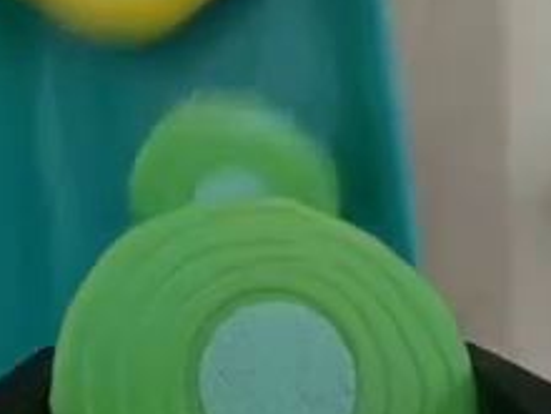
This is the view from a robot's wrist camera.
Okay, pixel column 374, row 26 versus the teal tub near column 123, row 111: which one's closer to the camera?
pixel column 374, row 26
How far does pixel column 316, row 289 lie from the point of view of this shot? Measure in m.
0.091 metres
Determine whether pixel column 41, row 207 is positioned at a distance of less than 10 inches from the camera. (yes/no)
yes
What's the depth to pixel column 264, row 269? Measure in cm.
9.1 centimetres
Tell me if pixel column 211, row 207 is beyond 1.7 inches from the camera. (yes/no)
yes
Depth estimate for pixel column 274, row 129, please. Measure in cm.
18.2 centimetres
